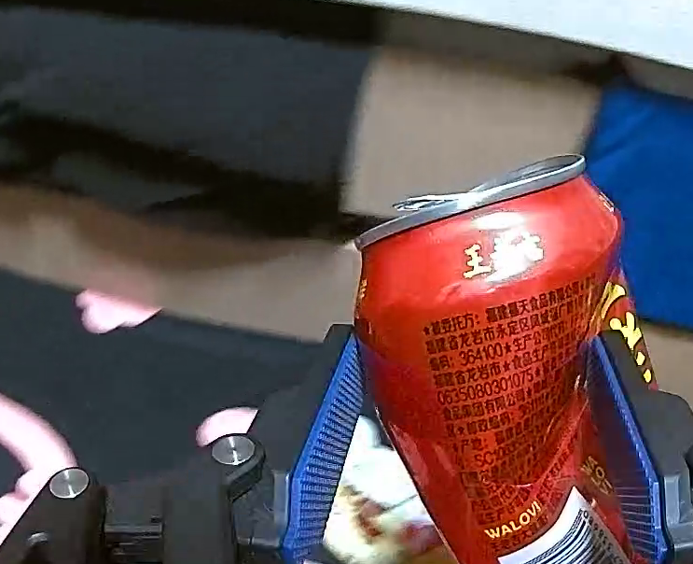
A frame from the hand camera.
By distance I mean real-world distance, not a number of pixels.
Please determine how far apart the spot at pixel <147, 498> and the spot at pixel <183, 507> are. Answer: 0.4 inches.
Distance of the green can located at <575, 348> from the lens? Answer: Not visible.
Quick one: depth of the spot at pixel <316, 464>? Answer: 3.5 inches.
